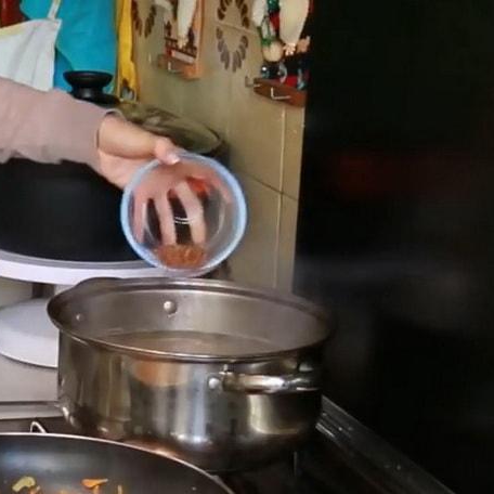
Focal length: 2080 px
How far back from the lens is the clear plastic container at (184, 215)?
[A] 1.11 meters
[B] 2.02 meters
[B] 2.02 meters
Tell me: the red spice in container at (181, 256) or the stainless steel pot, which is nearer the camera?
[A] the stainless steel pot
[B] the red spice in container
[A] the stainless steel pot
Camera-to-white cake stand range?
[A] 2.29 meters
[B] 10.91 meters
[C] 1.05 meters
[D] 4.99 meters
[A] 2.29 meters
Distance to the spot at pixel (91, 184) exceeds distance to the spot at pixel (419, 211) by how much?
[A] 0.36 meters
[B] 0.17 meters
[C] 0.80 meters
[A] 0.36 meters
Checking: how far is the spot at pixel (397, 403) from my camera right now?
[A] 6.34 meters
[B] 1.84 meters
[C] 2.78 meters
[D] 4.20 meters
[B] 1.84 meters
Give me the range from the camera to the spot at pixel (139, 207).
[A] 3.06 meters
[B] 2.02 meters
[C] 1.33 meters
[B] 2.02 meters
